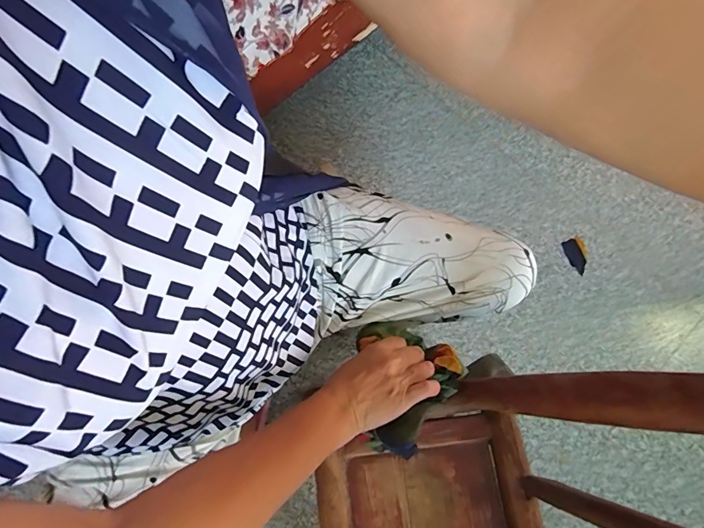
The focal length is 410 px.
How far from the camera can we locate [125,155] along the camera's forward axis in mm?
169

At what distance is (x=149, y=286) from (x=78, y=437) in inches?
2.81

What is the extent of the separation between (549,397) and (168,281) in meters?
0.317

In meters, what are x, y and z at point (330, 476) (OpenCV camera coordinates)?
(-0.024, 0.242, 0.469)

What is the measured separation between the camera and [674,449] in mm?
774

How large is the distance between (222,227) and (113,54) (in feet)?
0.305

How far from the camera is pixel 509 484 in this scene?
1.540ft

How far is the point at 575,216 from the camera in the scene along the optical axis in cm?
90.4

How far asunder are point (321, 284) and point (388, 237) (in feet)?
0.291

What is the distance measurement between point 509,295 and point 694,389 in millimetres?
211

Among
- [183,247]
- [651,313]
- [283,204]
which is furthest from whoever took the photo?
[651,313]

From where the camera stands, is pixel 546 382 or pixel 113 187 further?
pixel 546 382

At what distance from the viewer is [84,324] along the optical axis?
0.170 metres

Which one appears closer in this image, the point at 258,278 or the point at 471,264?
the point at 258,278

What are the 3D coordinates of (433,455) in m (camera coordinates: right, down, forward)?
(0.097, 0.227, 0.490)

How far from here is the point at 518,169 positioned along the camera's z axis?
93.6 centimetres

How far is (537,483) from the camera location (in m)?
0.447

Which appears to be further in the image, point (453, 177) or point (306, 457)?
point (453, 177)

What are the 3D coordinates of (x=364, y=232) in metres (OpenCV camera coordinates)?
(0.014, -0.034, 0.445)

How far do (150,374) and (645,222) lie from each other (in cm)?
105.0

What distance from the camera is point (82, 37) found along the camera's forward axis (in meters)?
0.146

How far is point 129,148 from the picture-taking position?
0.558ft

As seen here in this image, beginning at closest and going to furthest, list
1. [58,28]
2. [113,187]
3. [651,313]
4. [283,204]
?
[58,28] → [113,187] → [283,204] → [651,313]
